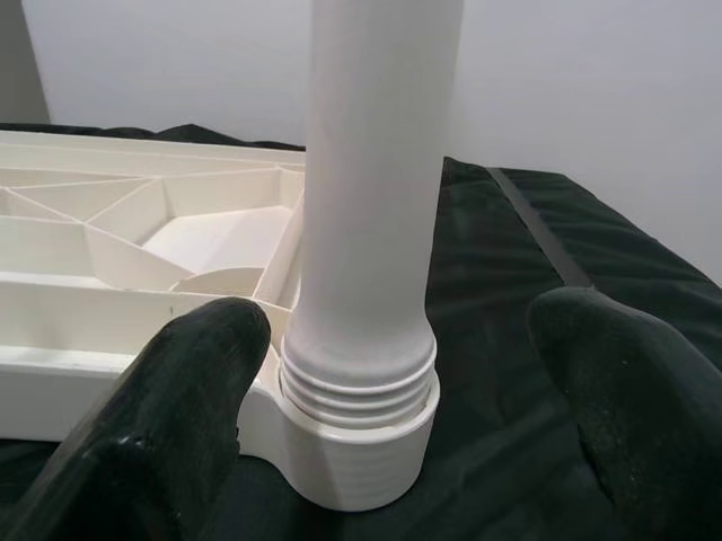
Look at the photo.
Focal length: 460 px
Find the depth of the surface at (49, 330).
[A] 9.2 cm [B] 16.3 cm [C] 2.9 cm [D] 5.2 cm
[B] 16.3 cm
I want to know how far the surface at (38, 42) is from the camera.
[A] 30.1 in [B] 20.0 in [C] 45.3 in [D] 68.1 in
[B] 20.0 in
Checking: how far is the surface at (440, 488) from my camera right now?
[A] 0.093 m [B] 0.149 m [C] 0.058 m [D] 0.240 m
[B] 0.149 m
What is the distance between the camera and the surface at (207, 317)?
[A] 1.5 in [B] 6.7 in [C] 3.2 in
[C] 3.2 in
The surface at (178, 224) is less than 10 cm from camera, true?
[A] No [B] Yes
[A] No
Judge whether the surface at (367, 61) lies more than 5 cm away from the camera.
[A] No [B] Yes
[B] Yes
